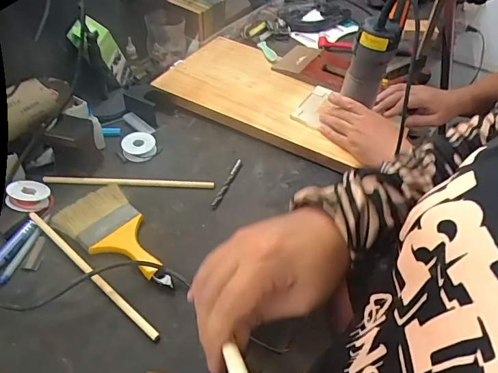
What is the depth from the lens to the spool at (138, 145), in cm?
75.7
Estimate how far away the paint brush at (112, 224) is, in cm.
61.7
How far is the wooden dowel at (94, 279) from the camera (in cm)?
57.4
